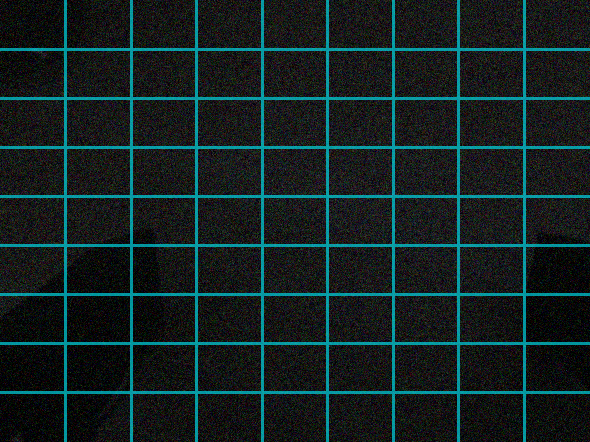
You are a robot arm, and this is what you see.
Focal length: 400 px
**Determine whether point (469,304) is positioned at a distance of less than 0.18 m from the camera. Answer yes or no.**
Yes.

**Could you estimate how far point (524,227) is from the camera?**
0.109 m.

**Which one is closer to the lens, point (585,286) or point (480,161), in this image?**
Point (585,286).

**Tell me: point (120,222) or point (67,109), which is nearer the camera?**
Point (120,222).

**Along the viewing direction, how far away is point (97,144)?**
0.126 m.

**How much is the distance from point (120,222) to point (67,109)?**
0.050 m.

